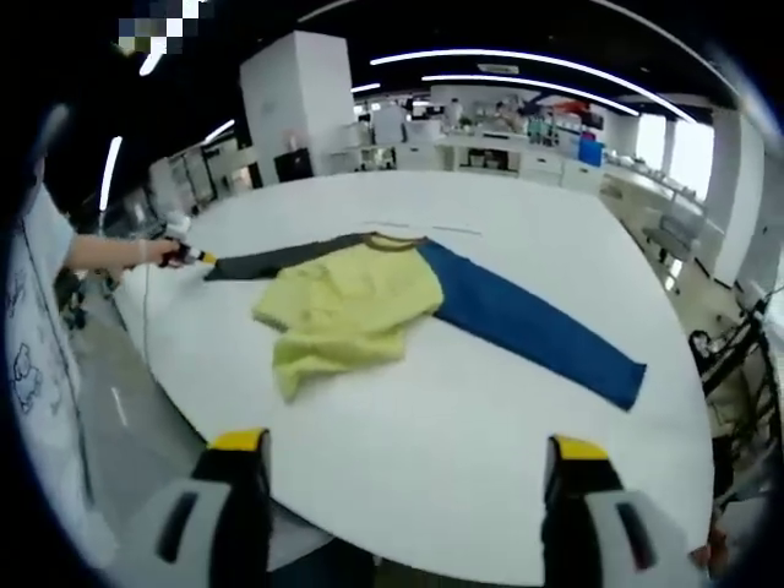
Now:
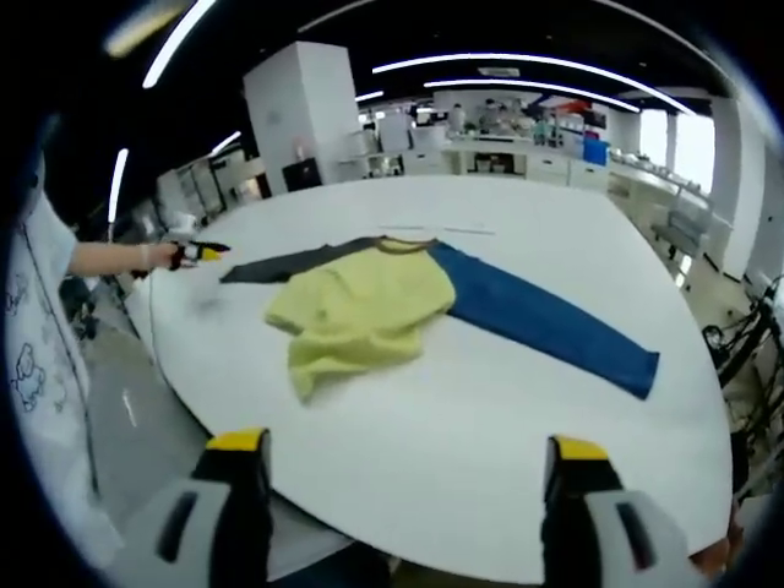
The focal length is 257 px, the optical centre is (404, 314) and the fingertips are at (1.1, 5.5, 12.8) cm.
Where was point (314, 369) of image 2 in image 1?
[298, 368]
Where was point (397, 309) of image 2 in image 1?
[384, 309]
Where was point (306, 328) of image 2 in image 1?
[292, 327]
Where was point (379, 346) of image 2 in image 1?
[363, 346]
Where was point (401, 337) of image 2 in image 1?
[385, 338]
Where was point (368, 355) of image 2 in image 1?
[351, 355]
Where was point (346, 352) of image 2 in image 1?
[330, 351]
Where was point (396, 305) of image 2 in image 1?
[383, 305]
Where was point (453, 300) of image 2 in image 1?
[441, 302]
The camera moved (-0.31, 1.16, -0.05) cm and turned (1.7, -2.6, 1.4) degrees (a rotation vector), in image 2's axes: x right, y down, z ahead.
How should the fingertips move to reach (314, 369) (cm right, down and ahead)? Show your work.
In image 1: (298, 368)
Lens distortion: small
Corrected for the turn = (298, 368) rotated by (-1.7, 2.6, -1.4) degrees = (312, 377)
Disparity in y = 377 - 369 = 8 px, too small to triangulate
Depth by eye: about 28.5 cm
Right of the camera: about -10.5 cm
Down from the camera: about 6.5 cm
Offset = (right, down, depth) - fingertips = (-10.5, 6.5, 28.5) - (1.1, 5.5, 12.8) = (-11.6, 1.0, 15.7) cm
Between the fingers? no
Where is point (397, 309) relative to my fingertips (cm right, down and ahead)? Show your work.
In image 1: (384, 309)
Lens distortion: small
Corrected for the turn = (384, 309) rotated by (-1.7, 2.6, -1.4) degrees = (396, 317)
Disparity in y = 317 - 309 = 8 px, too small to triangulate
Depth by eye: about 36.0 cm
Right of the camera = (x - centre x) * depth / focal length = (397 - 404) * 36.0 / 257 = -1.0 cm
Down from the camera = (y - centre y) * depth / focal length = (309 - 314) * 36.0 / 257 = -0.7 cm
Offset = (right, down, depth) - fingertips = (-1.0, -0.7, 36.0) - (1.1, 5.5, 12.8) = (-2.1, -6.2, 23.2) cm
Between the fingers? no
